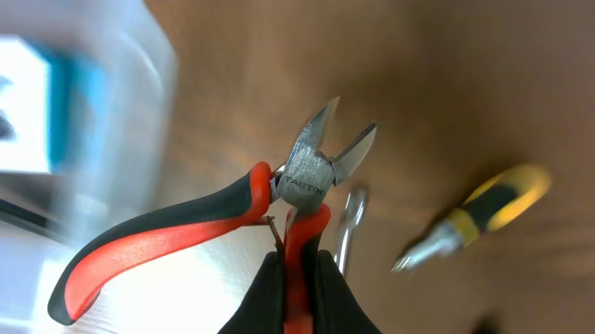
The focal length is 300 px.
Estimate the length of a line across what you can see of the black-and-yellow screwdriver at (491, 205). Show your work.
True size ≈ 13.3 cm
Edges: (415, 266), (541, 167)
Size in pixels = √((541 - 415)² + (266 - 167)²) = 160 px
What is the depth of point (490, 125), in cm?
24.3
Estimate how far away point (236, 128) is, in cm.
23.3
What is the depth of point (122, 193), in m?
0.228
